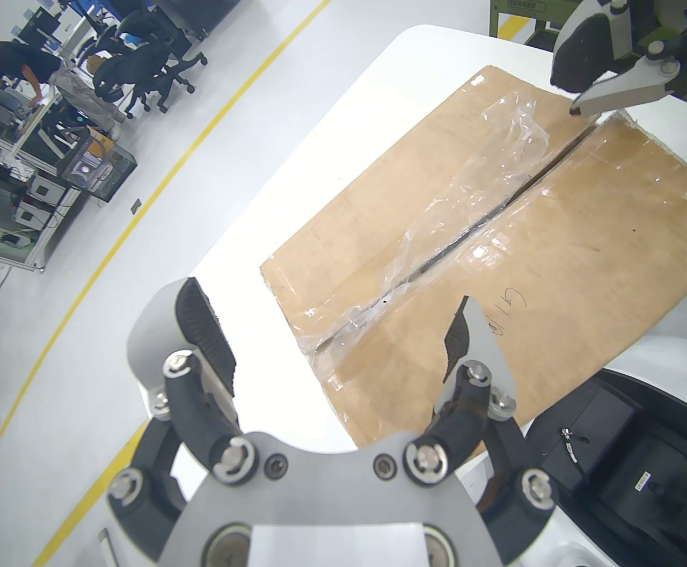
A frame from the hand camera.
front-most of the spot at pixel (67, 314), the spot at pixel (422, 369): The spot at pixel (422, 369)
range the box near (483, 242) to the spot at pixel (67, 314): 304.4 cm
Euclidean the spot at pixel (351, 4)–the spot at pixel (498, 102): 246.6 cm
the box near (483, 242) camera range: 19.7 cm
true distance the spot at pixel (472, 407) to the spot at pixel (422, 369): 12.0 cm
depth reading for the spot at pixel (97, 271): 202.6 cm
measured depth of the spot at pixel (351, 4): 176.3 cm
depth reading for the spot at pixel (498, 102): 22.4 cm
